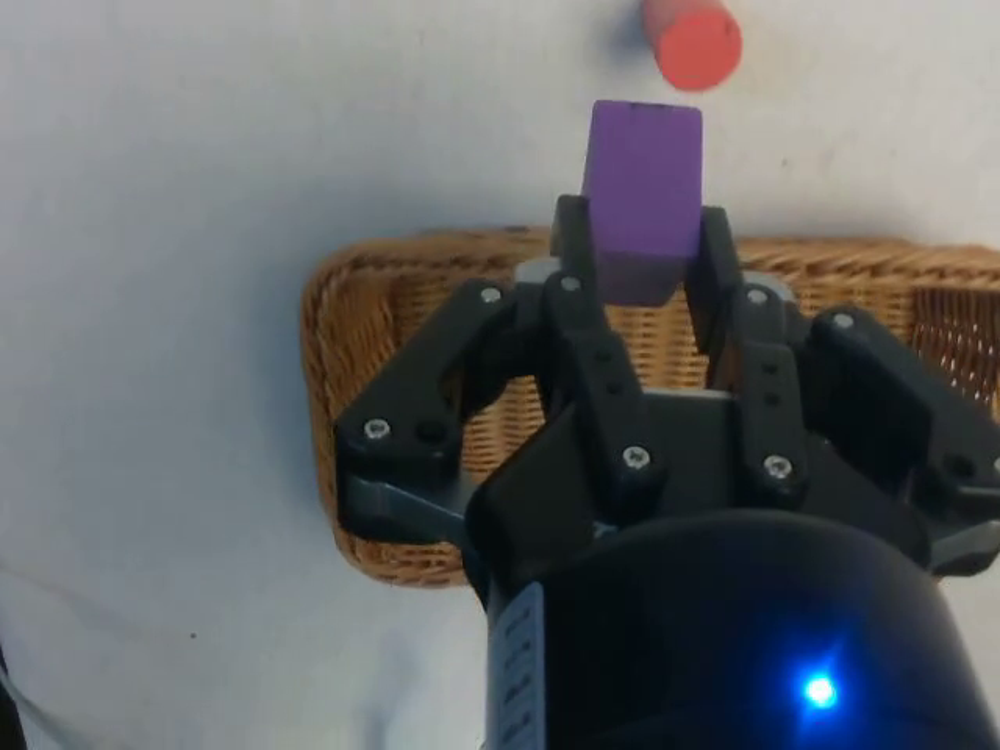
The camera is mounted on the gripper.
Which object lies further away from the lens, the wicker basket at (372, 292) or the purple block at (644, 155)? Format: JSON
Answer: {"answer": "wicker basket"}
